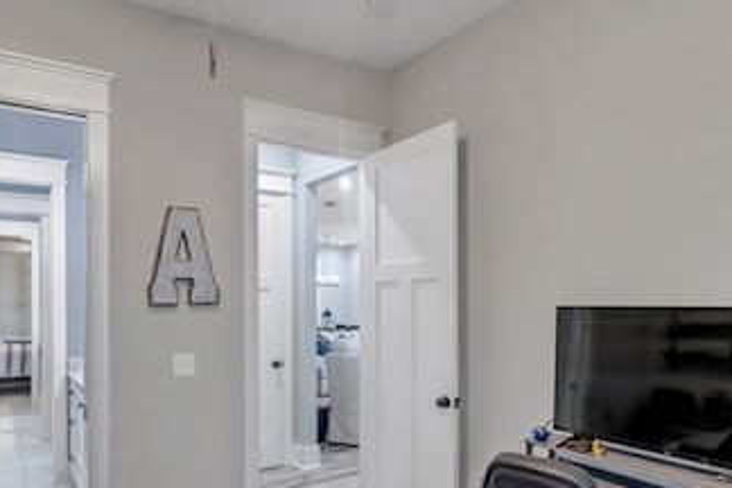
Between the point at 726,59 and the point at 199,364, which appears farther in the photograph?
the point at 199,364

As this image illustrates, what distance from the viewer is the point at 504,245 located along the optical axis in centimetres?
291

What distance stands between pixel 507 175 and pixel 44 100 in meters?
2.24

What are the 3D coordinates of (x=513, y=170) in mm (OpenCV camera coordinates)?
(727, -340, 2907)

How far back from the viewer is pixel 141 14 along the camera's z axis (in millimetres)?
2920

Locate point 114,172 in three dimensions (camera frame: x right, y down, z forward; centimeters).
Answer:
(-124, -33, 273)

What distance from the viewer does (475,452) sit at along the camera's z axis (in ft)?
9.51

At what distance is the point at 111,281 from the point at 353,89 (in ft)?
6.27

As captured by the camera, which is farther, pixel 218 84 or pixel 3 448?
pixel 3 448

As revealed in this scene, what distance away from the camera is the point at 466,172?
317cm

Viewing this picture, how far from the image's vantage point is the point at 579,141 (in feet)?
8.56

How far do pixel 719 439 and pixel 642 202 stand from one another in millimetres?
957

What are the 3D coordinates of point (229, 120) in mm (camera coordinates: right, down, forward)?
(-761, -646, 3125)

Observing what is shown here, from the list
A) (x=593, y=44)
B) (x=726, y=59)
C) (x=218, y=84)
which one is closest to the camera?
(x=726, y=59)

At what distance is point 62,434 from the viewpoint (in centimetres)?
401

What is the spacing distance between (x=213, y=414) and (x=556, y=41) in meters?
2.50

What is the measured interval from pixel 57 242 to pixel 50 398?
54.7 inches

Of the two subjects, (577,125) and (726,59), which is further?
(577,125)

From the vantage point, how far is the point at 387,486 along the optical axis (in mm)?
3213

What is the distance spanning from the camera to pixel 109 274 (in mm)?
2648

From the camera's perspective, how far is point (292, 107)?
3361 millimetres

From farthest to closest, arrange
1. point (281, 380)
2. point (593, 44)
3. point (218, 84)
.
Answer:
point (281, 380), point (218, 84), point (593, 44)

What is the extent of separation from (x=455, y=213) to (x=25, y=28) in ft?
7.17
